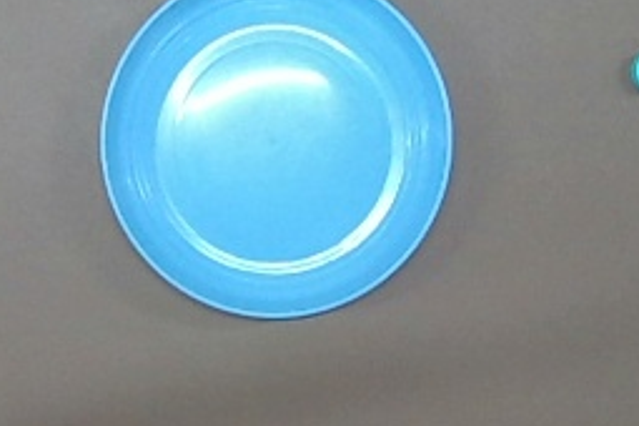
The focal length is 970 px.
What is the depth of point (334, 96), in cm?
56.1
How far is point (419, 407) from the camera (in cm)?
59.0
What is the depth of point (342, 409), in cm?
59.0
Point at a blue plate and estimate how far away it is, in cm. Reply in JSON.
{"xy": [276, 119], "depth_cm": 56.3}
